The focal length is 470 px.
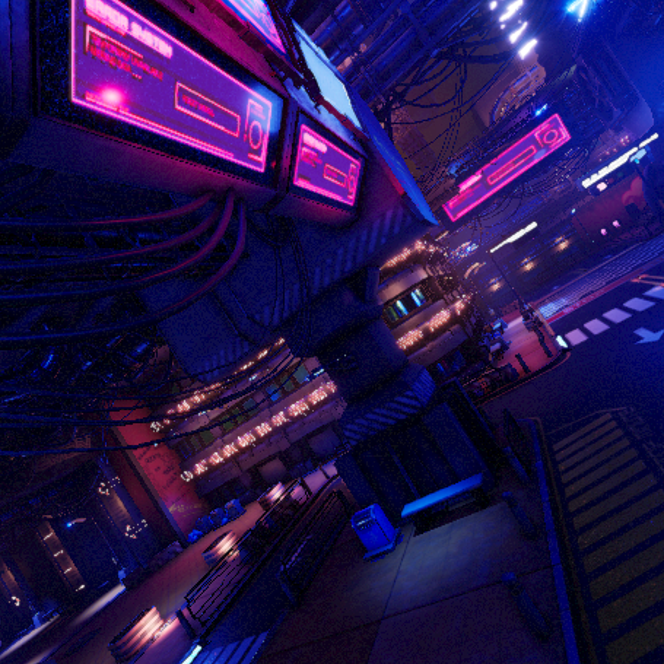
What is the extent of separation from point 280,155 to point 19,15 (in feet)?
15.4

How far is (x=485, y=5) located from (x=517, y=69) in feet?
213

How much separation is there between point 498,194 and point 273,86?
4643cm

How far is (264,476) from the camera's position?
34.6 meters

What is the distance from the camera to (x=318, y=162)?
9847mm

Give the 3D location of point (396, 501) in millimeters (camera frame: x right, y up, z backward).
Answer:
(1980, -5339, -14309)

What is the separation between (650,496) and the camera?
367 inches

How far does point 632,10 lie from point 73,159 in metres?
29.8

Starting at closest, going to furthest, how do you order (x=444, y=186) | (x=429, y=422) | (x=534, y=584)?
(x=534, y=584) < (x=429, y=422) < (x=444, y=186)

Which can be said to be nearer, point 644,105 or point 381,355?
point 381,355

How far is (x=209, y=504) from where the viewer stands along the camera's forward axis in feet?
120

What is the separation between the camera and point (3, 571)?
37.5 m

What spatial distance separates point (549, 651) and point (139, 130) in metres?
8.86

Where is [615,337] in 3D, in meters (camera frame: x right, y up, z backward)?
(12.36, -0.38, -21.40)

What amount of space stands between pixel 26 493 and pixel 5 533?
313cm

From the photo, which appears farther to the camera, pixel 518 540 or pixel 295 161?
pixel 518 540

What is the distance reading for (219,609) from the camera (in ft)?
53.3

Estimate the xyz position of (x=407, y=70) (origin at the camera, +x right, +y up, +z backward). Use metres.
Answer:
(3.10, 10.84, -21.02)

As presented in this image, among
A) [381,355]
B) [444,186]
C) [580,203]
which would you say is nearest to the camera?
[381,355]

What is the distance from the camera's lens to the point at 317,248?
1355cm

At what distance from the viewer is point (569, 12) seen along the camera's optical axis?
1767 inches

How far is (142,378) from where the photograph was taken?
35.1m

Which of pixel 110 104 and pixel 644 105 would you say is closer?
pixel 110 104
